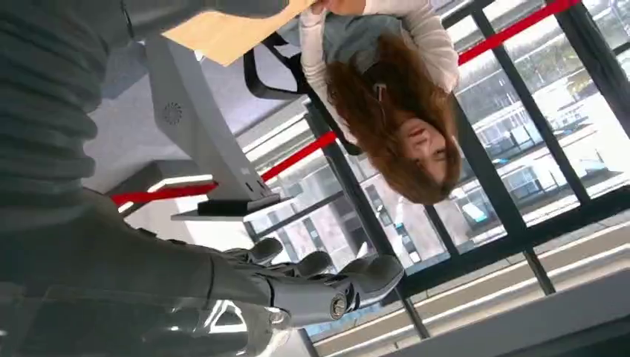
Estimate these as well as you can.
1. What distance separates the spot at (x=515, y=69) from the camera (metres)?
2.924 m
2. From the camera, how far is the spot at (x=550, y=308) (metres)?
3.017 m
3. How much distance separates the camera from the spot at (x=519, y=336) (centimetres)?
306.6 cm
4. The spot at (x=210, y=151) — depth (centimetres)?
124.9 cm
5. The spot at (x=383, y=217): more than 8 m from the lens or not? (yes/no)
No
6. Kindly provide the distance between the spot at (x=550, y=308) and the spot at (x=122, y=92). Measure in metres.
3.923 m
